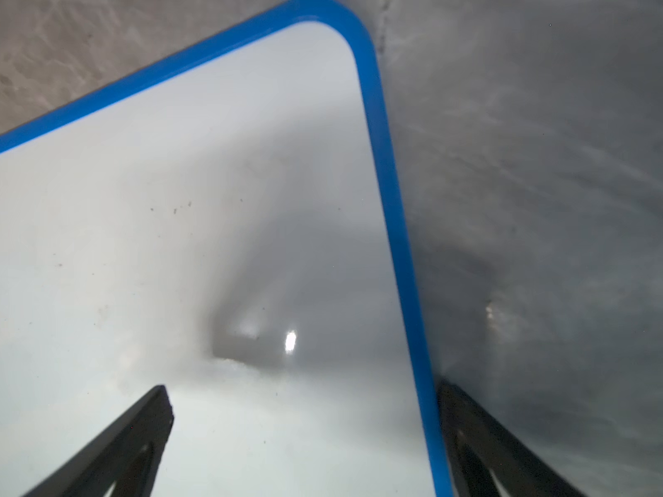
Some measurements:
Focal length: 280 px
Query: Which object lies further away from the lens, the spot at 470,182 or the spot at 227,369?
(A) the spot at 470,182
(B) the spot at 227,369
Result: B
Query: dist the spot at 592,475 to the spot at 107,83?
(A) 12.6 cm
(B) 20.9 cm
(C) 34.7 cm
Result: B
Query: What distance separates the spot at 107,83 from the camera?
(A) 20.4 cm
(B) 4.3 cm
(C) 9.3 cm
(D) 44.5 cm
Result: C
Query: what is distance of the spot at 394,32 to the camera
(A) 8.1 cm
(B) 5.7 cm
Result: A
